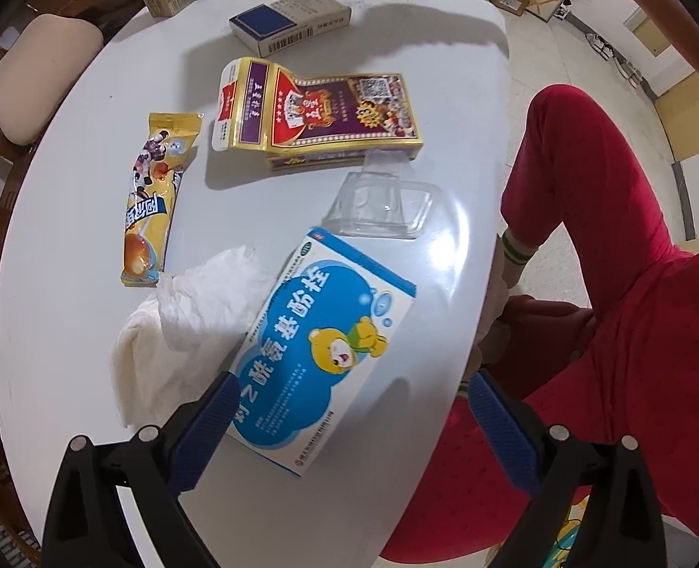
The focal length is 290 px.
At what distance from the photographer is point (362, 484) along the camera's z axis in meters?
0.145

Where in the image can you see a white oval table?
(65, 333)

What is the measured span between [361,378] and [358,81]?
16.8 centimetres

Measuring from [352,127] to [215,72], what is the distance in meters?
0.135

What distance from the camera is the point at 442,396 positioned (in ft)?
0.507

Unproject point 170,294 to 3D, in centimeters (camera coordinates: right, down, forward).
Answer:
(-9.1, 0.5, 12.6)

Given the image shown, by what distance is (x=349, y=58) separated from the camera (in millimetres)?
169

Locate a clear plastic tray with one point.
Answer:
(380, 206)

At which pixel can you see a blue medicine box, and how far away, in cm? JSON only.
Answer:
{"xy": [323, 352], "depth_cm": 12.6}

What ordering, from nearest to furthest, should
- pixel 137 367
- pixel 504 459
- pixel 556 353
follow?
1. pixel 504 459
2. pixel 137 367
3. pixel 556 353

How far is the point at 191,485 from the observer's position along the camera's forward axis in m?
0.060

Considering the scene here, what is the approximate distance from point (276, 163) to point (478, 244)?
0.422 ft

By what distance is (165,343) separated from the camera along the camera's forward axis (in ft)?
0.386

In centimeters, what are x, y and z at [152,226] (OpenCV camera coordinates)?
(-11.0, -3.2, 13.1)

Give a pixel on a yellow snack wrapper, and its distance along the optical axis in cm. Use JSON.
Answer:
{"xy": [156, 197], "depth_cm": 13.5}

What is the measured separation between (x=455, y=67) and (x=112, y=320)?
31.7 centimetres

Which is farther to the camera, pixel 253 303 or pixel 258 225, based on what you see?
pixel 258 225

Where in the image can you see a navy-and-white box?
(290, 23)

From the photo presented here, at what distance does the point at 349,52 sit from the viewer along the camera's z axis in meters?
0.170

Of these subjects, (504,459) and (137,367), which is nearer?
(504,459)

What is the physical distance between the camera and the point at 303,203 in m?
0.156

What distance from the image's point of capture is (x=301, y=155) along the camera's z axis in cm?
14.3

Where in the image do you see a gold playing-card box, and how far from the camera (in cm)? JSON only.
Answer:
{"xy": [328, 117], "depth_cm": 14.1}
